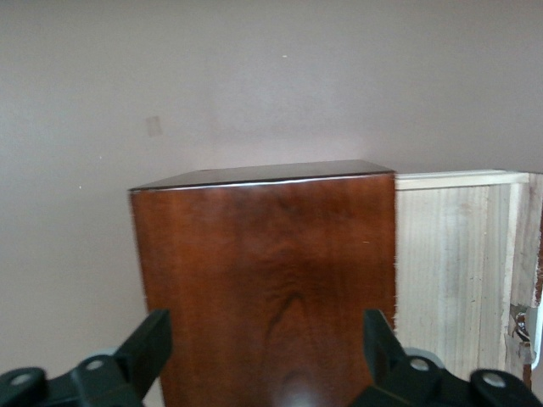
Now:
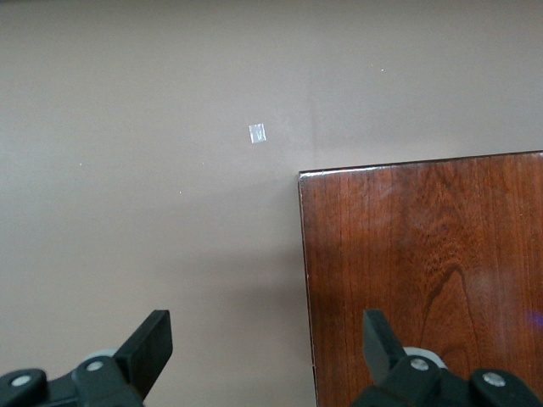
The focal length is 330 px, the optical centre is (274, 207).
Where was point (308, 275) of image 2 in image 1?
[146, 297]
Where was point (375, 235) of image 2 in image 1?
[210, 258]
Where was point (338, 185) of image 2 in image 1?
[169, 204]
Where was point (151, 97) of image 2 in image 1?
[42, 86]
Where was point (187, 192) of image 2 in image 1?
[88, 188]
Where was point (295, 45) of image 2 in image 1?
[189, 28]
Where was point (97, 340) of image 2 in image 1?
[14, 328]
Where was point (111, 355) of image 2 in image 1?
on the gripper
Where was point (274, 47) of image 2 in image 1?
[166, 31]
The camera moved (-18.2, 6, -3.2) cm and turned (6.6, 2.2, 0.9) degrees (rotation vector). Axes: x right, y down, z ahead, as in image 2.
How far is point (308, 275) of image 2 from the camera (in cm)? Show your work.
In image 1: (146, 297)
Lens distortion: small
Corrected for the turn = (146, 297) rotated by (-6.6, -2.2, -0.9) degrees = (127, 343)
Shift in x = 127 - 308 = -181 px
Pixels from centre = 127 - 274 = -147 px
Depth = (focal length * move right - pixels from centre * move ahead) / shift = (330 * (-18.2) - (-147) * (-3.2)) / (-181) = (-6006 - 470.4) / (-181) = -6476.4 / (-181) = 35.8 cm
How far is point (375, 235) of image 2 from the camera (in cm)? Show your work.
In image 1: (210, 258)
Lens distortion: small
Corrected for the turn = (210, 258) rotated by (-6.6, -2.2, -0.9) degrees = (196, 300)
Shift in x = 196 - 375 = -179 px
Pixels from centre = 196 - 274 = -78 px
Depth = (focal length * move right - pixels from centre * move ahead) / shift = (330 * (-18.2) - (-78) * (-3.2)) / (-179) = (-6006 - 249.6) / (-179) = -6255.6 / (-179) = 34.9 cm
